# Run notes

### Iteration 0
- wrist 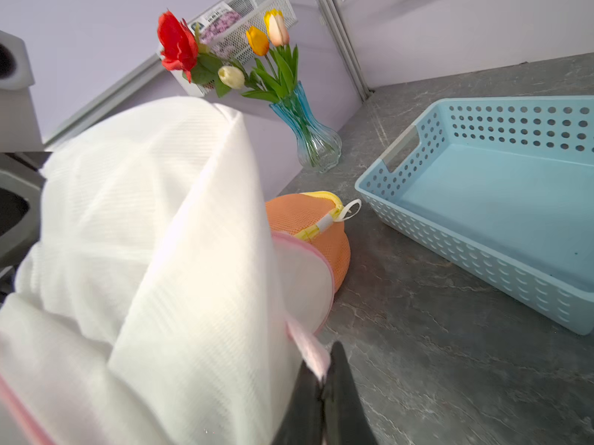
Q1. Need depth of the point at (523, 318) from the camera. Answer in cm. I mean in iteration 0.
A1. Its depth is about 22.9 cm.

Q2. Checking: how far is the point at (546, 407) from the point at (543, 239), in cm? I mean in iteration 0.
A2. It comes to 15.7 cm.


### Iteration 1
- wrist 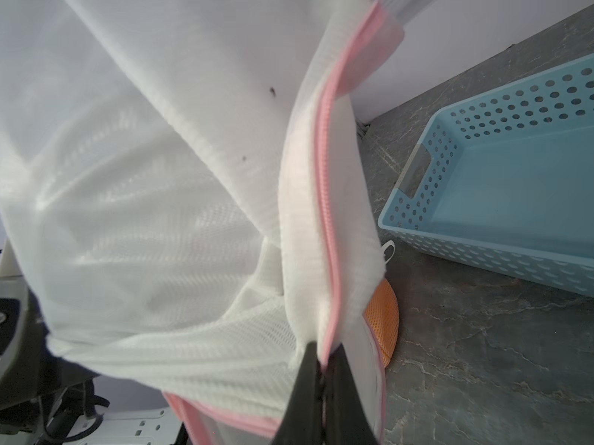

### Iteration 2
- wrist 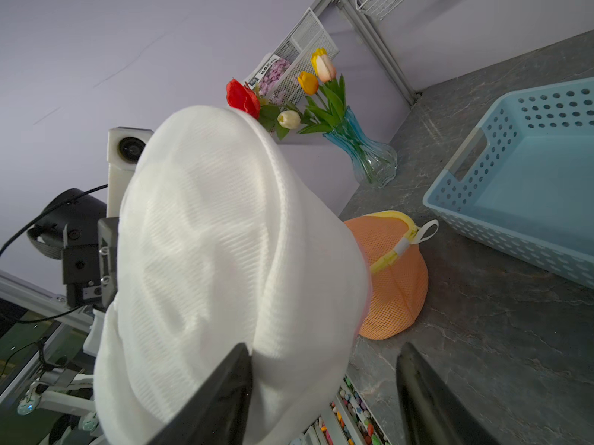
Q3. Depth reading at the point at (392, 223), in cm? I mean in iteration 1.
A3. It's roughly 35.3 cm from the lens.

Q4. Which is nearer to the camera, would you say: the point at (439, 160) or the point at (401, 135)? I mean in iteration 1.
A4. The point at (439, 160) is closer.

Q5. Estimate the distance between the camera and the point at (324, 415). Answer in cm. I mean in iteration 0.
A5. Around 6.9 cm.

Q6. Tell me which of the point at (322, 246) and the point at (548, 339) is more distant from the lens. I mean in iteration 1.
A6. The point at (548, 339) is the more distant one.

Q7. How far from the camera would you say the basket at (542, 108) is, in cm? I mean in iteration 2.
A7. The basket at (542, 108) sits about 32.1 cm away.

